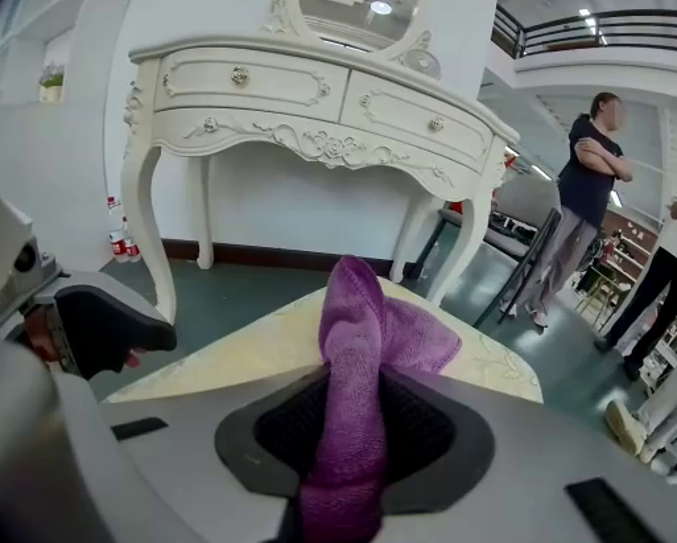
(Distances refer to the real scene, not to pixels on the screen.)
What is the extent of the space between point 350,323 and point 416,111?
0.47m

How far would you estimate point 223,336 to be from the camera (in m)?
0.61

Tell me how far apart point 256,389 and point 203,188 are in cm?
85.1

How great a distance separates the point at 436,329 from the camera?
0.12m

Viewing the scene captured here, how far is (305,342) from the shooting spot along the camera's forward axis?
13.4 cm

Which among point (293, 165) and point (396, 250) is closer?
point (293, 165)

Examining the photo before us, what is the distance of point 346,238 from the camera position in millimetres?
968

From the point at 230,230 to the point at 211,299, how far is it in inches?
12.59

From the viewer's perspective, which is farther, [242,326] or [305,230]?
[305,230]

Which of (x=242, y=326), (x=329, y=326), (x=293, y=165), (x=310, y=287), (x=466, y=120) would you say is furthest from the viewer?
(x=310, y=287)

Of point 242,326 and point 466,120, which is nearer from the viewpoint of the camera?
point 466,120

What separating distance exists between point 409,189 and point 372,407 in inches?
37.88

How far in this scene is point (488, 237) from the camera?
62.1 cm

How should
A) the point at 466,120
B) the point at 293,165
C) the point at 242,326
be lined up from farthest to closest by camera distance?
the point at 293,165
the point at 242,326
the point at 466,120

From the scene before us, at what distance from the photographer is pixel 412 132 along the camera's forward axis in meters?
0.37

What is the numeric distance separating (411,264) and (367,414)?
3.595 feet

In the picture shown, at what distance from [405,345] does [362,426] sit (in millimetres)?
54

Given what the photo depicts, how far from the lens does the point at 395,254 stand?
1008 millimetres

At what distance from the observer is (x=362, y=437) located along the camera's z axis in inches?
3.12

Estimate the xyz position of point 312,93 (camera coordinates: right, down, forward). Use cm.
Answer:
(-5.9, -34.9, 31.3)

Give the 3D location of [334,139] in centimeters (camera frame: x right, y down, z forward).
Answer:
(-1.2, -27.1, 36.4)

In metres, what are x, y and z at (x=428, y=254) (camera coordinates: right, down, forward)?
(0.511, -0.098, 1.063)

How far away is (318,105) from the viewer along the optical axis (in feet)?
1.08
